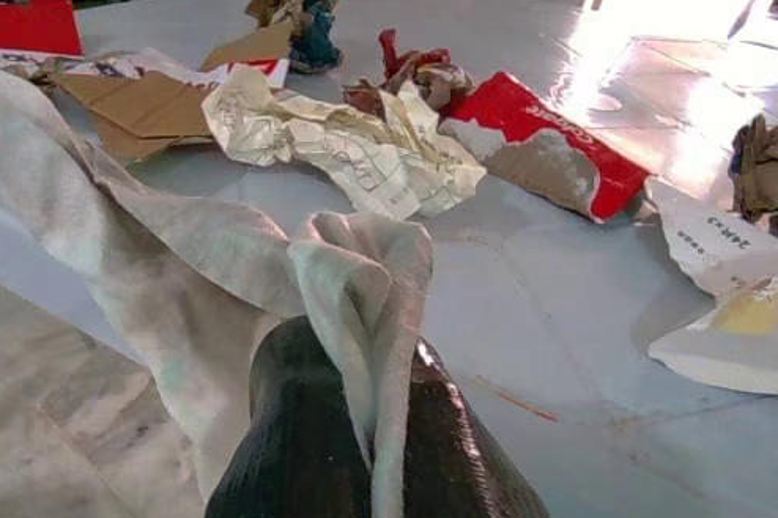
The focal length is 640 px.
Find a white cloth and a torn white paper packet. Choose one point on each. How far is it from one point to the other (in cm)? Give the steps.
White cloth: pixel (122, 240), depth ≈ 13.2 cm
Torn white paper packet: pixel (396, 166), depth ≈ 26.9 cm
Difference across the image ≈ 8.8 cm
Depth difference = 26.9 − 13.2 = 13.7 cm
Straight-line distance = √(difference across the image² + depth difference²) = √(8.8² + 13.7²) = 16.3 cm
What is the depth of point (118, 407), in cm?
110.3
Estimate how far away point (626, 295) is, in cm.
26.8
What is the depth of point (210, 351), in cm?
12.5
